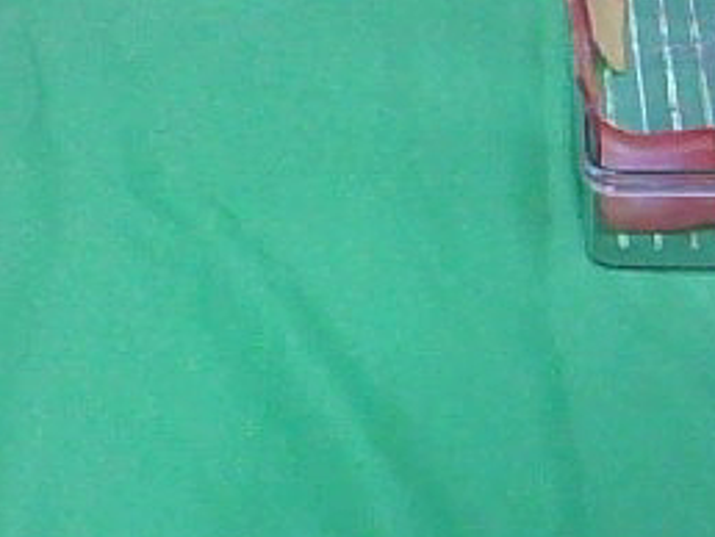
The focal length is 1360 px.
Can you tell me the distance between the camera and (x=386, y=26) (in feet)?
1.738

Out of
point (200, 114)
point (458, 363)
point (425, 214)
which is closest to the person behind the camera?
point (458, 363)

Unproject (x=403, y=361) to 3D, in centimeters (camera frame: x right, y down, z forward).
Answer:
(1.4, 2.9, 43.0)

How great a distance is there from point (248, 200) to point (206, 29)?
0.307ft

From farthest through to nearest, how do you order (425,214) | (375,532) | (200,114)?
(200,114), (425,214), (375,532)

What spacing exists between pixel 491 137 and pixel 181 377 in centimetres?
14.5

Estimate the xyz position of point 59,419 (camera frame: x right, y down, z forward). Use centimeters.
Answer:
(-9.2, 4.7, 41.9)

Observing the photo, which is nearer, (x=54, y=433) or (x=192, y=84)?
(x=54, y=433)

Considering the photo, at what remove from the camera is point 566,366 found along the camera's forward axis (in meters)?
0.428

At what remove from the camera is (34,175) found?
1.589 ft

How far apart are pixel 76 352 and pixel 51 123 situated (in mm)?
108

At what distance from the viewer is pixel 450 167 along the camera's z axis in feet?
1.582

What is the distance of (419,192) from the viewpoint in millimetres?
475

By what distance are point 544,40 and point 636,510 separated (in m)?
0.199

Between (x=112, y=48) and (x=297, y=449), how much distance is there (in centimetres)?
19.8

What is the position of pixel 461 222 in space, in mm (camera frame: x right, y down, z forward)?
(35, -16, 466)

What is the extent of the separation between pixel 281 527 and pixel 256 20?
0.222 meters

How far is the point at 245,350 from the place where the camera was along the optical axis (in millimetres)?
434

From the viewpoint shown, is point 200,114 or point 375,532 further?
point 200,114

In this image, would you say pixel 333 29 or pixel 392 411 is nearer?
pixel 392 411

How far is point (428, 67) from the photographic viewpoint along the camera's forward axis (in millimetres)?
514

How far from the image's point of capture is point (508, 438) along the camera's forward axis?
412 millimetres

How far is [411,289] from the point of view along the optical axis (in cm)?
44.8
